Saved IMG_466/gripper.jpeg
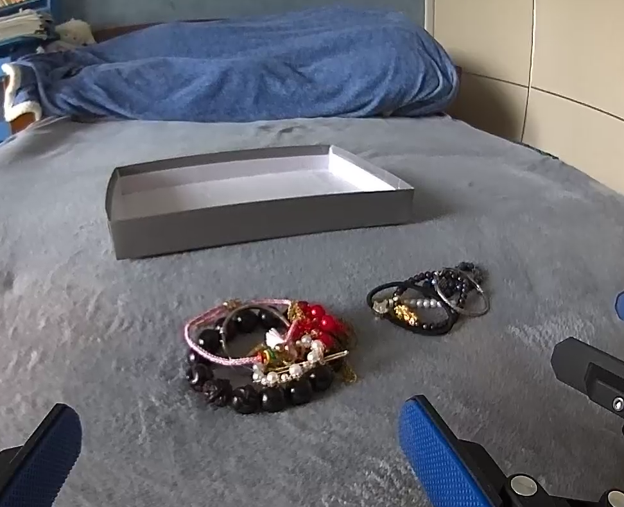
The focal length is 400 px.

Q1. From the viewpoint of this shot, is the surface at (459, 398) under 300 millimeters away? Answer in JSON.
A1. {"estimate": true}

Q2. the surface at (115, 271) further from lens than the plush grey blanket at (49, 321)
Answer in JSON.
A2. {"estimate": true}

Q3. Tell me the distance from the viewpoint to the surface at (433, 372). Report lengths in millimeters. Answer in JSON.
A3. {"estimate_mm": 212}

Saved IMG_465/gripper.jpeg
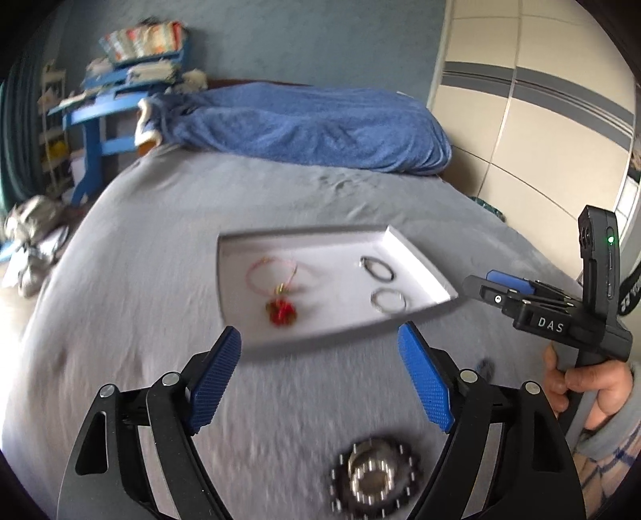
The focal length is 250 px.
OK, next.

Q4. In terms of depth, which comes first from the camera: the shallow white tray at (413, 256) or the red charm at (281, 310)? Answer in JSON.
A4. {"estimate": "red charm"}

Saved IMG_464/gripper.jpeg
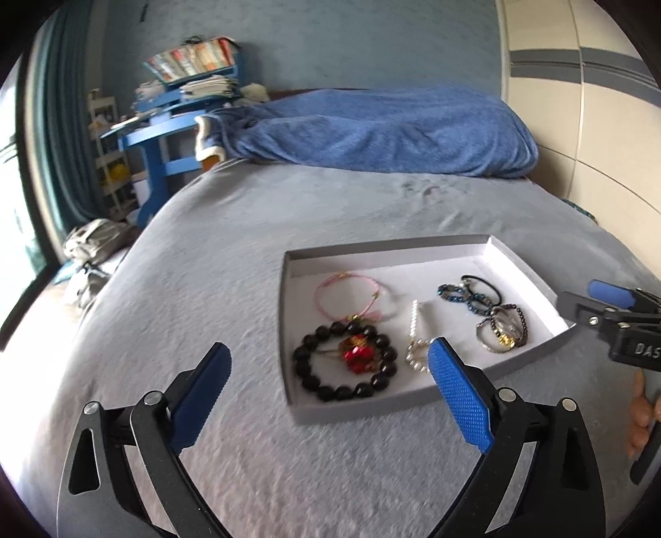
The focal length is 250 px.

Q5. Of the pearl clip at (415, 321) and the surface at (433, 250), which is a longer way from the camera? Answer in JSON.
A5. {"estimate": "surface at (433, 250)"}

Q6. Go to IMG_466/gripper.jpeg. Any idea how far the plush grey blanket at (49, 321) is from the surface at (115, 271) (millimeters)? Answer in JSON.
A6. {"estimate_mm": 76}

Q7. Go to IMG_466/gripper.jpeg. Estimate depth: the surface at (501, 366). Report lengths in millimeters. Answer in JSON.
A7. {"estimate_mm": 218}

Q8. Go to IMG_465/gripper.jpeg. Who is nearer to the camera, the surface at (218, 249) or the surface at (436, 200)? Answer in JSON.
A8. {"estimate": "surface at (218, 249)"}

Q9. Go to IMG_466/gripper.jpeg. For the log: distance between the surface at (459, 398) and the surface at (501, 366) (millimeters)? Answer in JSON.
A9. {"estimate_mm": 47}

